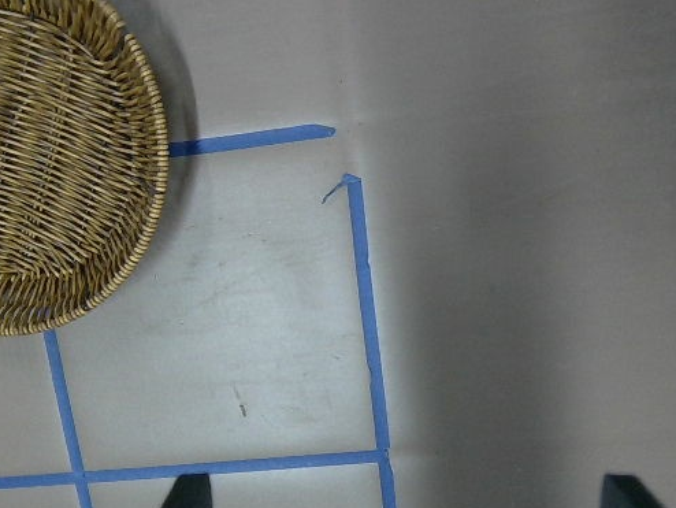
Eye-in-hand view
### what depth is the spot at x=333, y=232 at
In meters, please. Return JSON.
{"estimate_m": 0.437}

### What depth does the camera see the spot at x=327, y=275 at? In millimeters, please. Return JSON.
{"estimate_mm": 443}

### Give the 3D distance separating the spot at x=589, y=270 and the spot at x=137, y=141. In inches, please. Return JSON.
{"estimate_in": 12.3}

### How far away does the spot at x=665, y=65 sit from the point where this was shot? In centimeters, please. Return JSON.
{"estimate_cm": 39.9}

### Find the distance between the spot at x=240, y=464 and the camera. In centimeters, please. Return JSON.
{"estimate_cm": 47.5}

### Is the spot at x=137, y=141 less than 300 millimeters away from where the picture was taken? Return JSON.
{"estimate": false}

